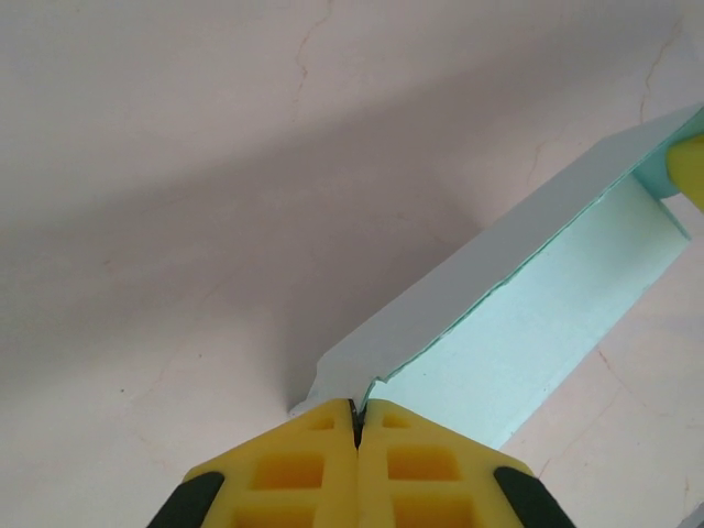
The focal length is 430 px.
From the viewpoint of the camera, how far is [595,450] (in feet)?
0.874

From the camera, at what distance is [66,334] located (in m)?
0.182

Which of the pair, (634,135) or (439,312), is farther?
(634,135)

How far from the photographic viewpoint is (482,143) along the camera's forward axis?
276 millimetres

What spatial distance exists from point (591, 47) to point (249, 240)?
30.3cm

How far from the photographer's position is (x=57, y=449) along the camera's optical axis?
17.4cm

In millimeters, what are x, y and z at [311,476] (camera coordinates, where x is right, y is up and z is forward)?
(-7, -36, 72)

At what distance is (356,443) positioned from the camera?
0.072 m

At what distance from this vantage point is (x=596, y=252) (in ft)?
0.533

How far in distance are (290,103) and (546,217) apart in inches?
6.04

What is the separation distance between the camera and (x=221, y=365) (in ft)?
0.659

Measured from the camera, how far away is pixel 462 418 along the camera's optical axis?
0.148 metres

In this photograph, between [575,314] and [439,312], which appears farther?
[575,314]

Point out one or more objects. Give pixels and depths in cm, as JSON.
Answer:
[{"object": "box", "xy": [528, 331], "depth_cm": 15.3}]

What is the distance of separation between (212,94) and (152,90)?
0.094 feet

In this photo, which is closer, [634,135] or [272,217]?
[634,135]

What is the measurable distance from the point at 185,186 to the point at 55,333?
8.5cm

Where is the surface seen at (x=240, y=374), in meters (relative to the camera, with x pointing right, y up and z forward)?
(-0.053, -0.052, 0.203)
